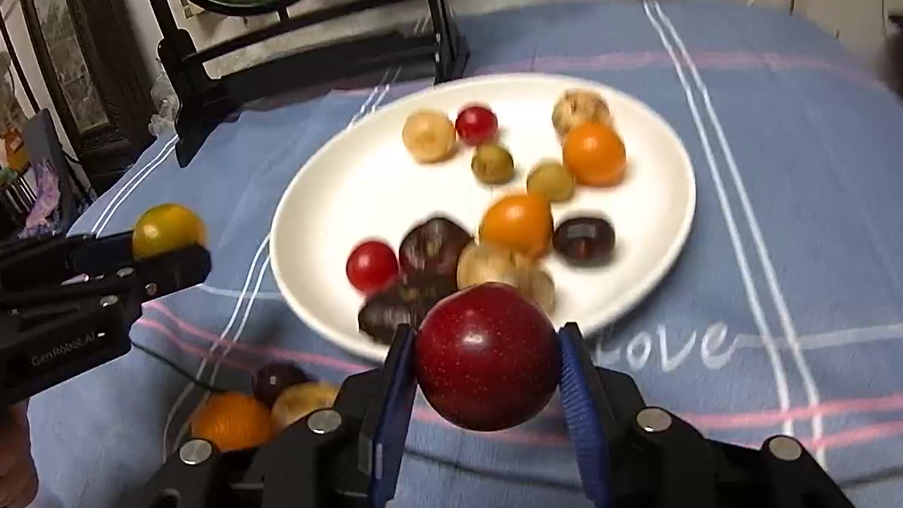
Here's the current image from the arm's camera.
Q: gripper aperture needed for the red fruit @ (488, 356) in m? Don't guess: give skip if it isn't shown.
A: About 0.037 m
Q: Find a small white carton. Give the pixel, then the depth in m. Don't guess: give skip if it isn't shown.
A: skip
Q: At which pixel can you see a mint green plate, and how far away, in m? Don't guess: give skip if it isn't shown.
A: skip
